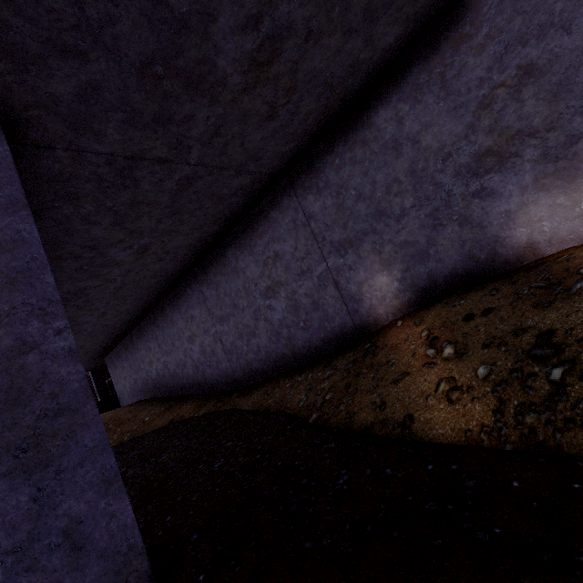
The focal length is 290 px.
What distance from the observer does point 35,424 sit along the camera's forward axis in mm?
1760

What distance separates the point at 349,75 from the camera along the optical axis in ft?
11.0

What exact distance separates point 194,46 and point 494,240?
346cm

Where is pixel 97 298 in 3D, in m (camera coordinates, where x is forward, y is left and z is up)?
(6.83, 4.54, -0.16)

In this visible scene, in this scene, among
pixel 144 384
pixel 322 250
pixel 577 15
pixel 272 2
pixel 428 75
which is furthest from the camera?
pixel 144 384

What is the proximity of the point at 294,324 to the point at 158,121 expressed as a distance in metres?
3.83

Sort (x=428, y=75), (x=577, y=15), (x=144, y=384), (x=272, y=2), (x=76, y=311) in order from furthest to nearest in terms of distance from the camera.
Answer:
(x=144, y=384)
(x=76, y=311)
(x=428, y=75)
(x=577, y=15)
(x=272, y=2)

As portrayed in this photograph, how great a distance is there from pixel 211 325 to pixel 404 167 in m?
5.86

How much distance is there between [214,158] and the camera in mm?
3777

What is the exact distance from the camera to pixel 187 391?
9555mm

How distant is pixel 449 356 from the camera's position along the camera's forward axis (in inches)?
98.0

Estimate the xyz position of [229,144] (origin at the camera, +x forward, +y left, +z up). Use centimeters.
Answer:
(363, 78, 183)

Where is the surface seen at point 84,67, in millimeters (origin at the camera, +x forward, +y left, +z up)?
(2172, 1544, 1666)

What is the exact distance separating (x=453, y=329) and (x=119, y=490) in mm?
2966

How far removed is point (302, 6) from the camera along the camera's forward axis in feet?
7.88

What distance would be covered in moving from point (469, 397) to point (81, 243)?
5.20 metres

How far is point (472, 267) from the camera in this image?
3.43 meters

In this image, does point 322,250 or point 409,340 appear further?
point 322,250

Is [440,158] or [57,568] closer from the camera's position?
[57,568]

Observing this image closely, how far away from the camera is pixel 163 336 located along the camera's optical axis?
9.93 meters

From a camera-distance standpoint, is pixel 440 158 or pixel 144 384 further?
pixel 144 384

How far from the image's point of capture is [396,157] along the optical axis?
3.74 meters

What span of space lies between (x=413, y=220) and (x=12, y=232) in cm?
395
